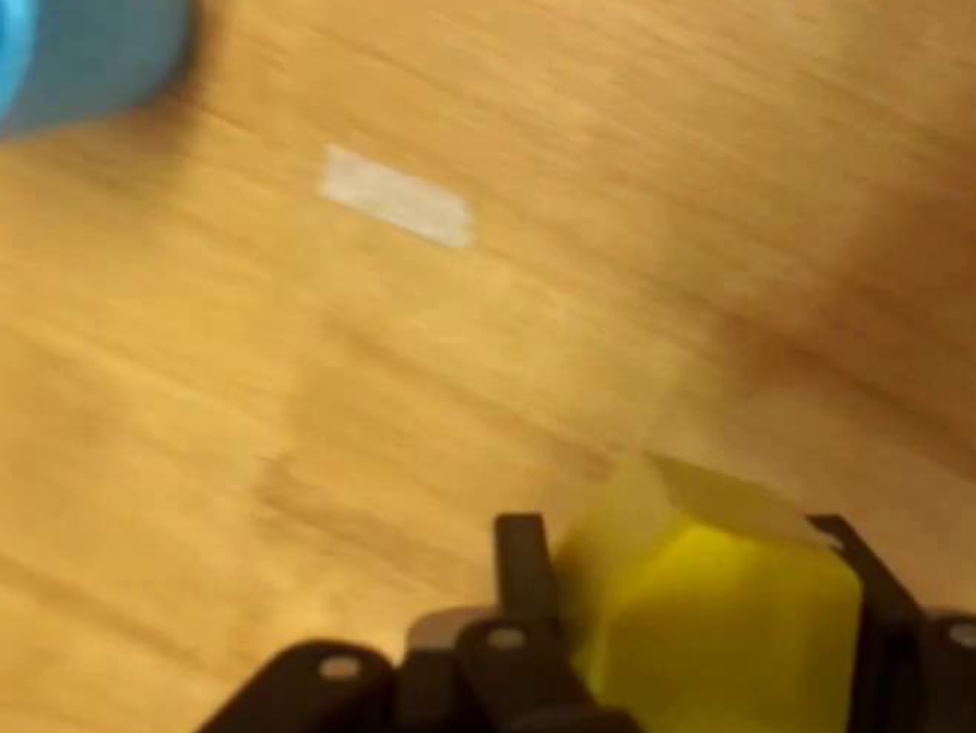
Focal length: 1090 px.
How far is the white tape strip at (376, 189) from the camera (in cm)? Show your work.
True size ≈ 4.3 cm
Opposite edges: (321, 168), (472, 228)
Apparent size = √((472 − 321)² + (228 − 168)²) = 162 px
Depth = focal length × true size / apparent size = 1090 × 4.3 / 162 = 28.9 cm
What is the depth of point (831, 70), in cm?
24.9
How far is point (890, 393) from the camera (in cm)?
26.8
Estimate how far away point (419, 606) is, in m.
0.322
